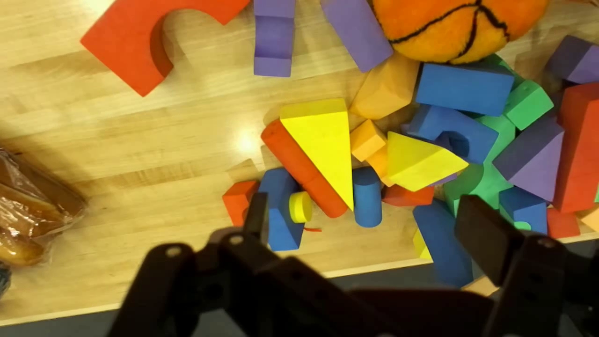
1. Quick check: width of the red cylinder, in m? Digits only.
0.031
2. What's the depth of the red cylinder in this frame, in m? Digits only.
0.417
